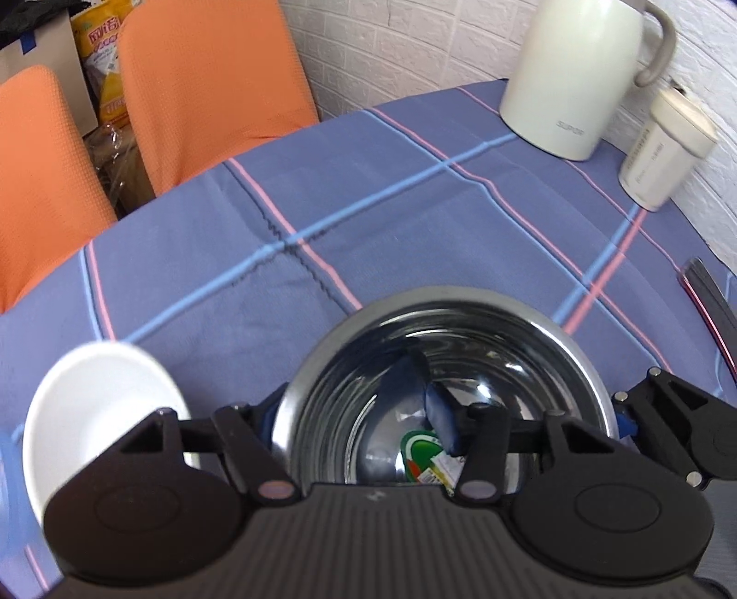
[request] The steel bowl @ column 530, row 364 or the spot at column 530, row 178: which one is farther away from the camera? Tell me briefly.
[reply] The farther one is the spot at column 530, row 178.
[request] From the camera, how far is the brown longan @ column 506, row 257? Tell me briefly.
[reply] There isn't a brown longan in this view.
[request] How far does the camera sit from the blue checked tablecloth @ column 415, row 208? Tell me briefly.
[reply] It's about 25.4 centimeters away.
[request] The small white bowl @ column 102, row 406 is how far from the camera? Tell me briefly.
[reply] It's about 13.3 centimeters away.
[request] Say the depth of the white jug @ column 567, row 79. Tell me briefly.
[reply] 24.9 centimeters, roughly.
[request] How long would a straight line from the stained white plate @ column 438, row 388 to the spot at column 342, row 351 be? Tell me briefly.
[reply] I can't spot any stained white plate.
